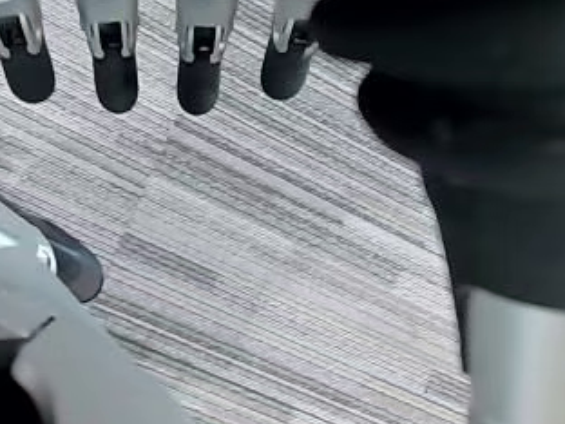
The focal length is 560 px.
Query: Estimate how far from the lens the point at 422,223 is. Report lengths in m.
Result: 0.71 m.
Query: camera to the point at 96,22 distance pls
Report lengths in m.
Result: 0.16 m.
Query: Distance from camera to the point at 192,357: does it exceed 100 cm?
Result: No.
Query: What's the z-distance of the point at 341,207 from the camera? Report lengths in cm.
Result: 68 cm.
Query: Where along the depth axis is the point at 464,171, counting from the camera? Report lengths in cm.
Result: 6 cm.
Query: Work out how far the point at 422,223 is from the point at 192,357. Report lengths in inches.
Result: 12 in.
